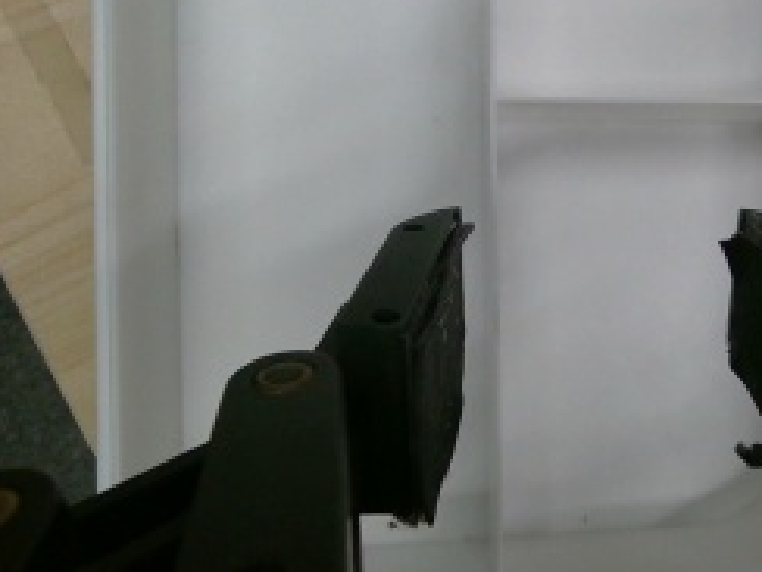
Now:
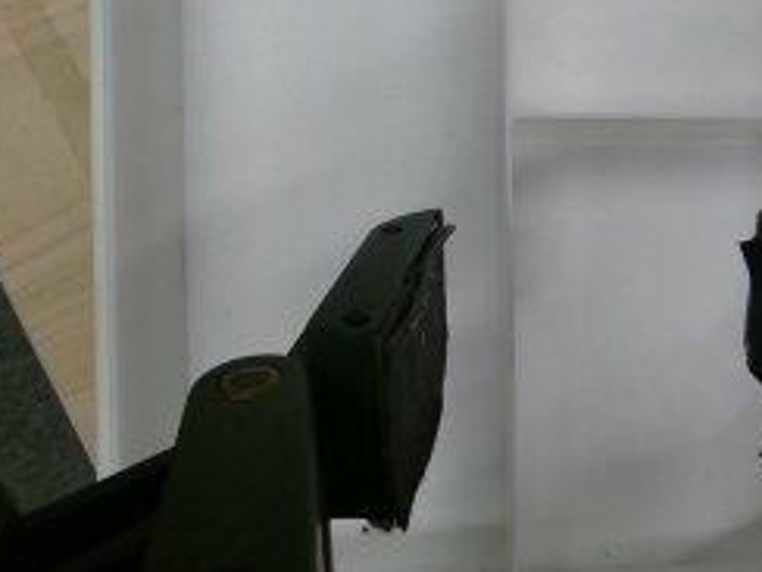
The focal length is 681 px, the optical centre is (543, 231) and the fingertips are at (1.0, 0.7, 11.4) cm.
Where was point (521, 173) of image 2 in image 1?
[504, 158]
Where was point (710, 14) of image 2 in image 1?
[681, 7]
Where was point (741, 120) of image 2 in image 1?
[710, 106]
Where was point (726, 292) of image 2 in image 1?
[695, 270]
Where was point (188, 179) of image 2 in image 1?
[184, 167]
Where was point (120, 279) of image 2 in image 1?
[121, 266]
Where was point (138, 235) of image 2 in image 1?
[138, 225]
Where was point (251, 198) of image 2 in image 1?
[246, 186]
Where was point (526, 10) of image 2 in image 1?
[509, 3]
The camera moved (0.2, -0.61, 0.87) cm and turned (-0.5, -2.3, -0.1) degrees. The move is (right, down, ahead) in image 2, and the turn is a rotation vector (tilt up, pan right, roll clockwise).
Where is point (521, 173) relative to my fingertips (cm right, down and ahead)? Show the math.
Same point in image 1: (504, 158)
Lens distortion: small
Corrected for the turn = (504, 158) rotated by (0.5, 2.3, 0.1) degrees = (531, 152)
Parallax in y = 152 - 173 = -21 px
Pixels from centre = 152 - 231 = -79 px
Depth = (focal length · move down - pixels from centre · move ahead) / parallax = (681 · (-0.61) - (-79) · 0.87) / (-21) = (-415.41 - (-68.73)) / (-21) = -346.68 / (-21) = 16.5 cm
Right of the camera = (x - centre x) · depth / focal length = (521 - 543) · 16.5 / 681 = -0.5 cm
Down from the camera = (y - centre y) · depth / focal length = (173 - 231) · 16.5 / 681 = -1.4 cm
From the fingertips = (right, down, depth) - fingertips = (-0.5, -1.4, 16.5) - (1.0, 0.7, 11.4) = (-1.5, -2.1, 5.1) cm
If I closed now, would that point be between the fingertips? no
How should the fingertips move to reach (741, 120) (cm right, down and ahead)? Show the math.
Same point in image 1: (710, 106)
Lens distortion: small
Corrected for the turn = (710, 106) rotated by (0.5, 2.3, 0.1) degrees = (740, 99)
Parallax in y = 99 - 120 = -21 px
Pixels from centre = 99 - 231 = -132 px
Depth = (focal length · move down - pixels from centre · move ahead) / parallax = (681 · (-0.61) - (-132) · 0.87) / (-21) = (-415.41 - (-114.84)) / (-21) = -300.57 / (-21) = 14.3 cm
Right of the camera = (x - centre x) · depth / focal length = (741 - 543) · 14.3 / 681 = 4.2 cm
Down from the camera = (y - centre y) · depth / focal length = (120 - 231) · 14.3 / 681 = -2.3 cm
From the fingertips = (right, down, depth) - fingertips = (4.2, -2.3, 14.3) - (1.0, 0.7, 11.4) = (3.2, -3.0, 2.9) cm
If I closed now, would that point be between the fingertips? no
